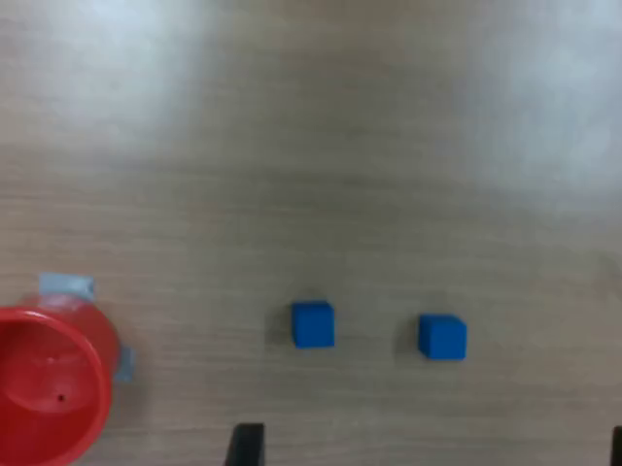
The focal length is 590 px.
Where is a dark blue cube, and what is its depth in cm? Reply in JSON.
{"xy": [312, 316], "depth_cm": 38.5}
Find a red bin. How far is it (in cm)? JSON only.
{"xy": [59, 344], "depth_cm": 38.5}
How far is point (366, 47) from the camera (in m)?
0.40
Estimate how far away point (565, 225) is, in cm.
43.0
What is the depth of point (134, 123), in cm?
38.2
